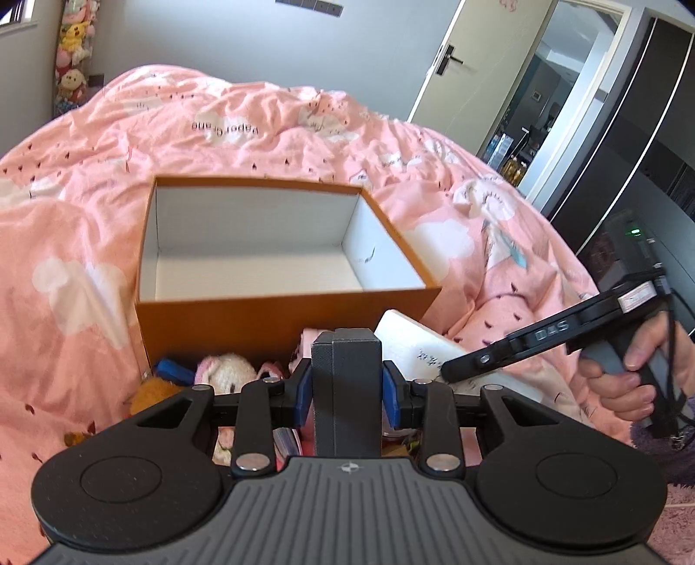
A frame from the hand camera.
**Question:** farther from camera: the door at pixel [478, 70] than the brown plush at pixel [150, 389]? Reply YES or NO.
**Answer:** YES

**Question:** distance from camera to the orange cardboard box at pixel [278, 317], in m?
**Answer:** 0.27

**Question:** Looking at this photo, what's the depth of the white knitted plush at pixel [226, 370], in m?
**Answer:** 0.25

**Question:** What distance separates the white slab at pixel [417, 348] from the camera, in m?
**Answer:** 0.25

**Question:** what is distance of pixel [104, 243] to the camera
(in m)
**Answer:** 0.30

